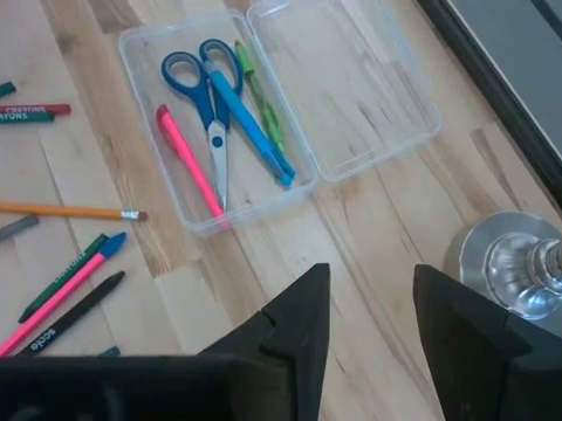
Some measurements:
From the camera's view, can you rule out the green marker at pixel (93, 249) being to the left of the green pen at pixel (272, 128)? no
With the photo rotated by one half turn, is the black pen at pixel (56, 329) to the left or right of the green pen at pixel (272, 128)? right
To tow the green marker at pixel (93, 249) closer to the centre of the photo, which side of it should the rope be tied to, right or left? right
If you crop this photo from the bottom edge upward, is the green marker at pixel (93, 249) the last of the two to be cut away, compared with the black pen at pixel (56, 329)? yes
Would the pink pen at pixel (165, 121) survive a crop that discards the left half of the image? no
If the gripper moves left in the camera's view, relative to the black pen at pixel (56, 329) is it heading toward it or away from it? toward it
